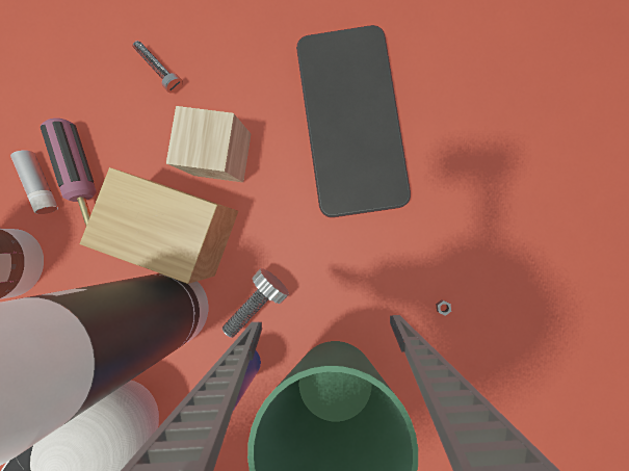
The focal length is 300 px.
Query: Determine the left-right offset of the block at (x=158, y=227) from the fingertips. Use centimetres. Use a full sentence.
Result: Relative to the jaws, the side-to-side position of the block at (x=158, y=227) is 10.9 cm left.
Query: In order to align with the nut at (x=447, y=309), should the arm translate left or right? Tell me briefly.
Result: The nut at (x=447, y=309) is positioned to the gripper's right.
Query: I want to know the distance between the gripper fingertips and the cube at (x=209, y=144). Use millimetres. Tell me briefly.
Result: The cube at (x=209, y=144) lies roughly 142 mm from the fingertips.
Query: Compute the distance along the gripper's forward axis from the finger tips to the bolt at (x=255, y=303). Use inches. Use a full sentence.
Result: Along where the gripper points, the separation between its tips and the bolt at (x=255, y=303) is 2.9 in.
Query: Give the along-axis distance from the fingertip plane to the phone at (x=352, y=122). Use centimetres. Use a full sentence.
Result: Only counting the approach direction, the phone at (x=352, y=122) is forward of the fingertip plane by 11.7 cm.
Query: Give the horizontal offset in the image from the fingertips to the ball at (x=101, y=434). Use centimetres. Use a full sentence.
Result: The off-center distance of the ball at (x=101, y=434) from the gripper centerline is 13.2 cm left.
